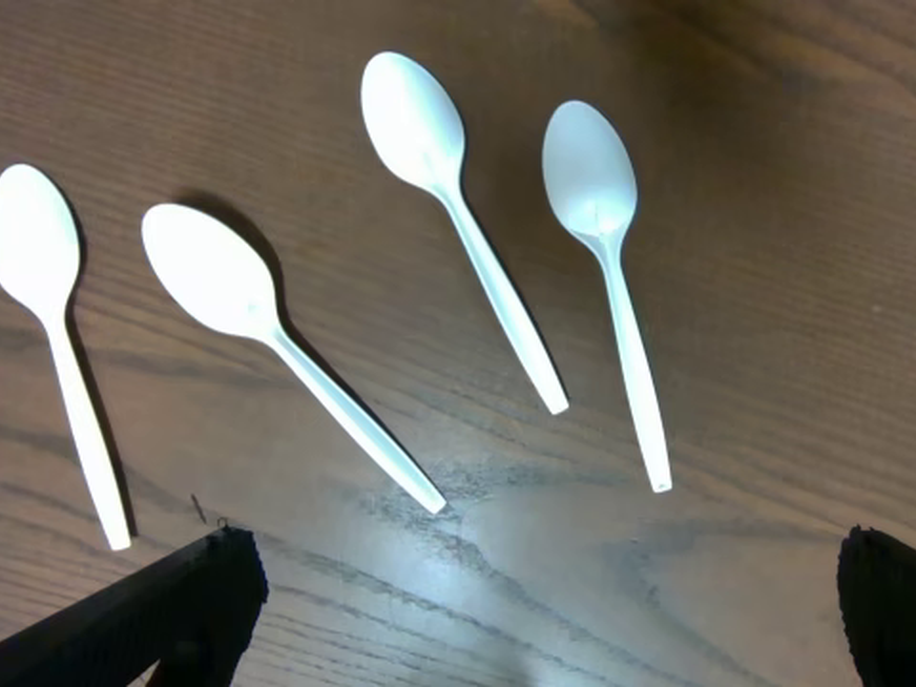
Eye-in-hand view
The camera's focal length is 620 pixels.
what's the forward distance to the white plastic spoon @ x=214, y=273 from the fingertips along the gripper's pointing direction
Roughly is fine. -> About 172 millimeters.
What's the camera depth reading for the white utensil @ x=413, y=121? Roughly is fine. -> About 257 millimeters.
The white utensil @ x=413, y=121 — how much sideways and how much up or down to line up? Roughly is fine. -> 53 millimeters left / 43 millimeters up.
